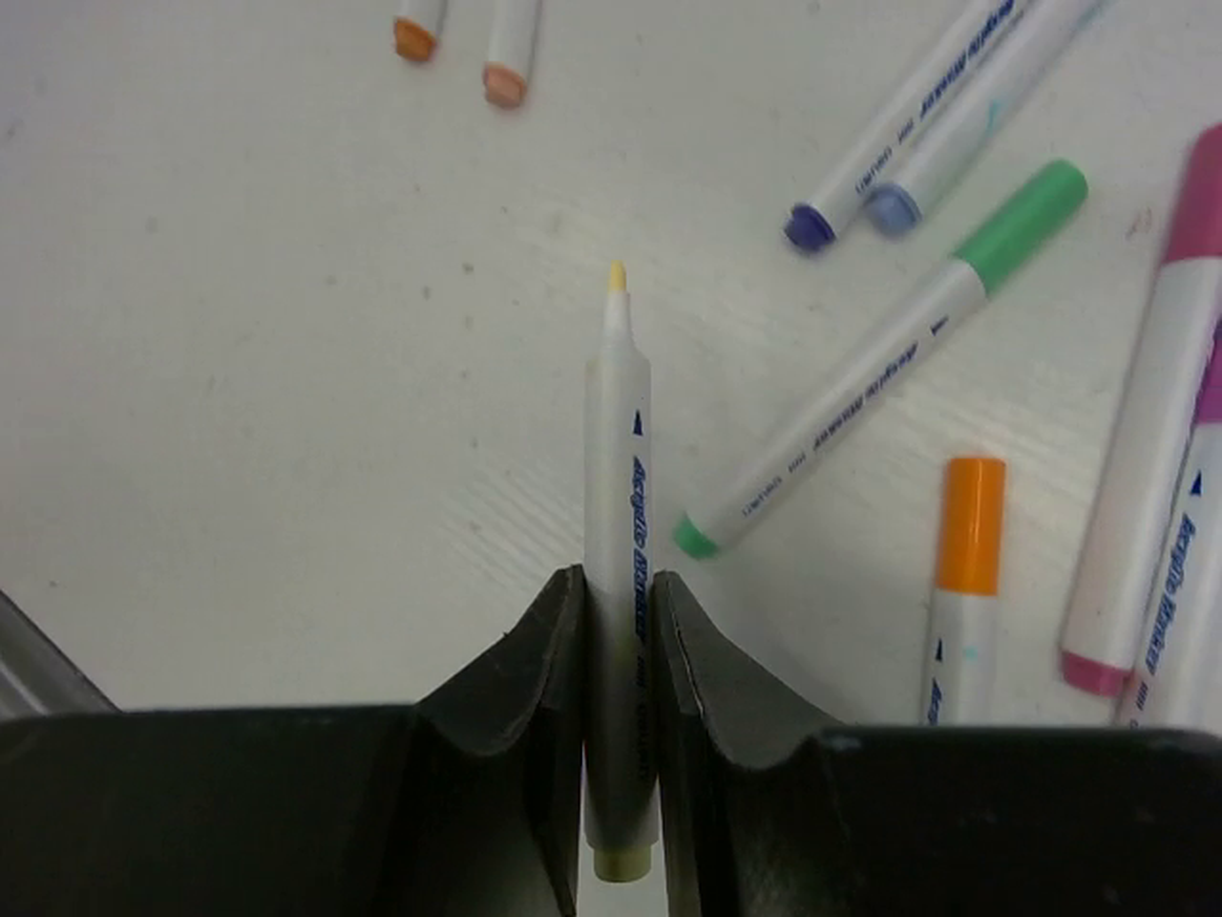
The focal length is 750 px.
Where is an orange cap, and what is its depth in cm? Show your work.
Pixel: (969, 553)
Edges: (966, 592), (975, 456)
Span in pixels = √((975 − 966)² + (592 − 456)²) = 136 px
Real span ≈ 3.0 cm
Depth = focal length × real span ÷ span in pixels = 750 × 3.0 ÷ 136 = 16.5 cm
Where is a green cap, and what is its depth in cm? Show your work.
Pixel: (1051, 199)
Edges: (1006, 203), (1043, 242)
Span in pixels = √((1043 − 1006)² + (242 − 203)²) = 54 px
Real span ≈ 1.2 cm
Depth = focal length × real span ÷ span in pixels = 750 × 1.2 ÷ 54 = 16.7 cm
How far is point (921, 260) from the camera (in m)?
0.180
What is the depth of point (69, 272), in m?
0.281
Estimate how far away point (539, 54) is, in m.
0.220
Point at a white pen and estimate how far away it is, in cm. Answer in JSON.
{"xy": [621, 768], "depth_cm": 11.9}
